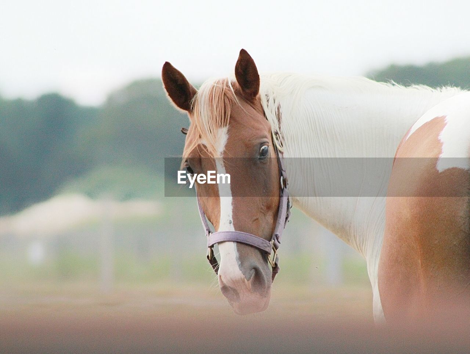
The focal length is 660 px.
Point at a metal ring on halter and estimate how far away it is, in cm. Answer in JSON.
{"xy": [274, 255], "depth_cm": 136.4}
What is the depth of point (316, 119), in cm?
149.3
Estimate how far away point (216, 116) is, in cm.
135.2
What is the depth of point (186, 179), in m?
1.38
